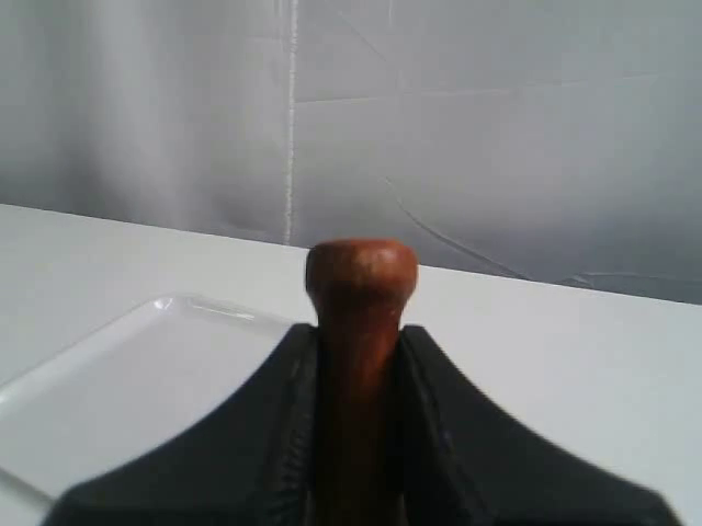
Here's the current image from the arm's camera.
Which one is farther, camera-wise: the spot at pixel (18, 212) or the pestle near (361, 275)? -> The spot at pixel (18, 212).
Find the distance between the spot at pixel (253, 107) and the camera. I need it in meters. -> Approximately 0.632 meters.
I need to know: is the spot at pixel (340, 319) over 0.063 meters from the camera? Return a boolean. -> True
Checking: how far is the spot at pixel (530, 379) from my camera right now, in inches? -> Approximately 15.1 inches.
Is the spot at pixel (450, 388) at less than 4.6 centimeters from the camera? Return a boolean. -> False
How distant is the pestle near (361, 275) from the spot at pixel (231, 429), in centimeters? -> Approximately 4.0 centimeters.
